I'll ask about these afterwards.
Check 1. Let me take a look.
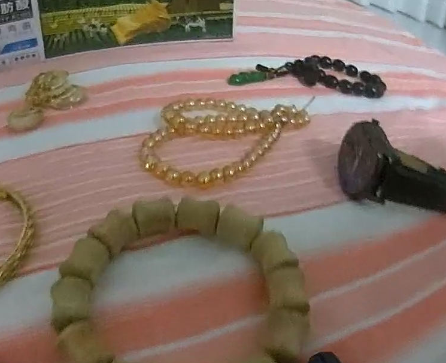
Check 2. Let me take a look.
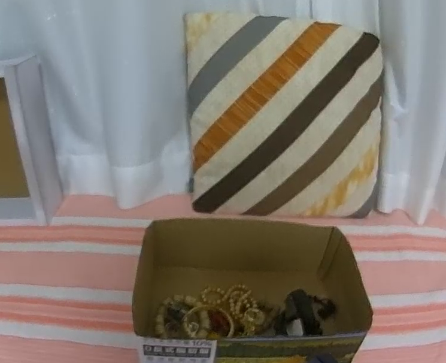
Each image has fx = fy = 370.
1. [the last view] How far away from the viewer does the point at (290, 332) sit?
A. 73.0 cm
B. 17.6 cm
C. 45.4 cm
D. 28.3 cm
C.
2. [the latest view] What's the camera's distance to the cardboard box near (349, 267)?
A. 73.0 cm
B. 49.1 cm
B.
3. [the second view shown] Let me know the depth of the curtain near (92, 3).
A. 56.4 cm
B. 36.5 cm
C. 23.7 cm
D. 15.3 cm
A.
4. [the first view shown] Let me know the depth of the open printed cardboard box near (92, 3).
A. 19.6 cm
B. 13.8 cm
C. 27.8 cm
C.
